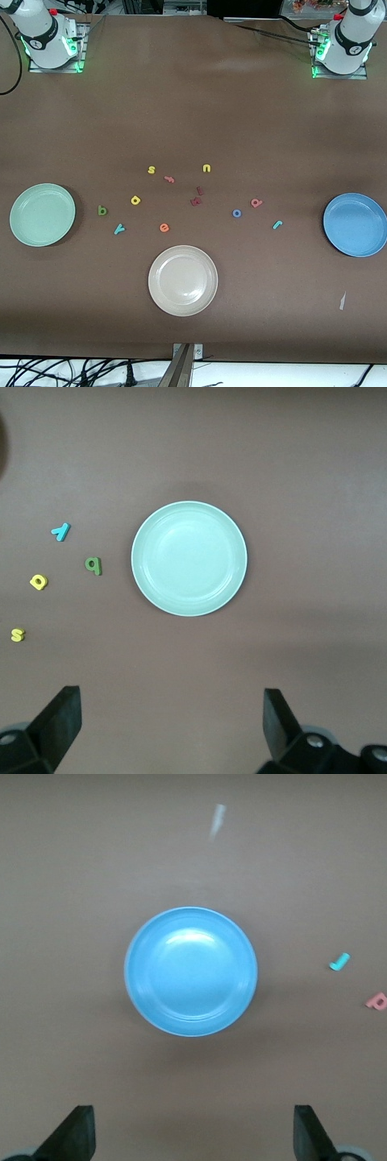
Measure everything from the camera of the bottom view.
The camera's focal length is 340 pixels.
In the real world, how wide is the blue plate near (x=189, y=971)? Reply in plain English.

Side to side, the width of the blue plate near (x=189, y=971) is about 20.0 cm.

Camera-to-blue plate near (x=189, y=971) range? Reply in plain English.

The blue plate near (x=189, y=971) appears at a camera distance of 52.8 cm.

